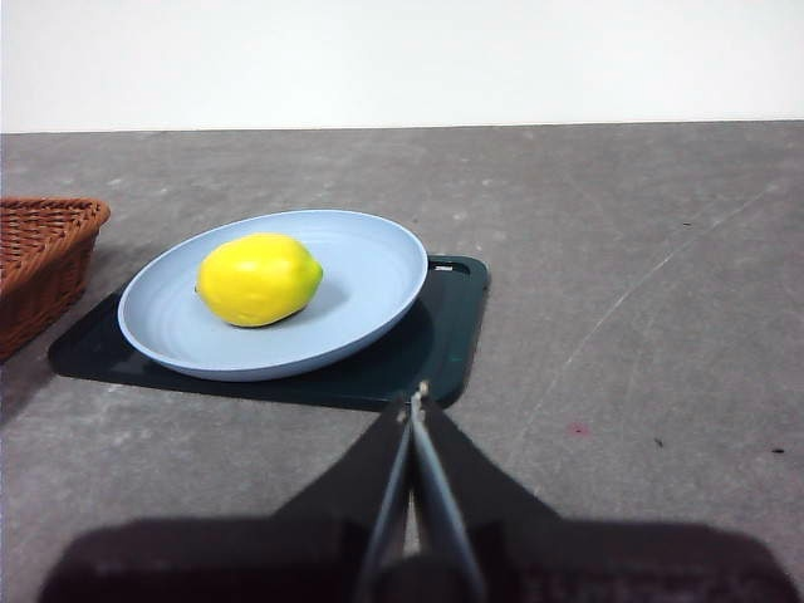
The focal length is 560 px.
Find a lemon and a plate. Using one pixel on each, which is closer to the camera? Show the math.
Lemon: at (260, 277), depth ≈ 33.8 cm
Plate: at (372, 260), depth ≈ 41.4 cm
Compare the depths: 33.8 < 41.4
Closer: lemon
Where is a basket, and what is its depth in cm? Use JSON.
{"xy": [54, 263], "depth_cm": 37.4}
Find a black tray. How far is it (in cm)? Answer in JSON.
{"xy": [431, 344], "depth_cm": 34.4}
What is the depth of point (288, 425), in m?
0.303
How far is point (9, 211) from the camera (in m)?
0.440
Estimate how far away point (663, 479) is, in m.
0.256
